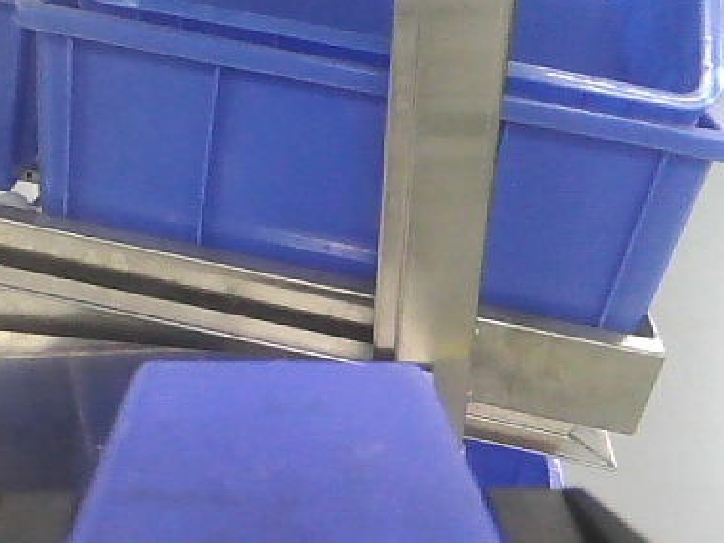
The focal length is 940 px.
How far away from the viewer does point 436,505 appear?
3.63 inches

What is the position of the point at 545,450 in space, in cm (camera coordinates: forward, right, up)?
(68.4, 12.9, -12.7)

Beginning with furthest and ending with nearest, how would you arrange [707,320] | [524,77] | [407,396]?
[707,320] > [524,77] > [407,396]

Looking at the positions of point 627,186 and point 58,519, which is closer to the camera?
point 58,519

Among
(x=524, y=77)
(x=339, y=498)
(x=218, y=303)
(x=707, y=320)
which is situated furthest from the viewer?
(x=707, y=320)

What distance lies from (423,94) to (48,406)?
0.941ft

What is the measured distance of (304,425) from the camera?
0.346ft

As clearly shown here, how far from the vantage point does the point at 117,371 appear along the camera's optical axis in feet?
1.951

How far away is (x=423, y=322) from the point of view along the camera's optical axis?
605 millimetres

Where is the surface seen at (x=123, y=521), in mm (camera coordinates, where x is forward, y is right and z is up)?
(88, -23, -24)

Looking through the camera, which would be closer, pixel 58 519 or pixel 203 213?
pixel 58 519

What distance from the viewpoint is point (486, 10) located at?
1.701ft

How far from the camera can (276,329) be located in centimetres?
64.9

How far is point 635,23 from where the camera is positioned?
823 millimetres

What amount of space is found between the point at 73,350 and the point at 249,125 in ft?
0.625

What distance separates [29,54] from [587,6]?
19.37 inches

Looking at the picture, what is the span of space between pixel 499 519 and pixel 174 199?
1.924ft

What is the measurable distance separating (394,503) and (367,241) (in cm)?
57.6

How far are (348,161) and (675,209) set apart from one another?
0.698 feet

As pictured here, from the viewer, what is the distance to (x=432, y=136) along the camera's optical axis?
21.75 inches

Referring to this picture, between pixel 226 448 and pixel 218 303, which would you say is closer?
pixel 226 448

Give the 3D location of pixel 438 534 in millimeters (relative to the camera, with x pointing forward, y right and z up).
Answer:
(88, 7, -24)

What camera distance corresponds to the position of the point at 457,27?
52.3 cm
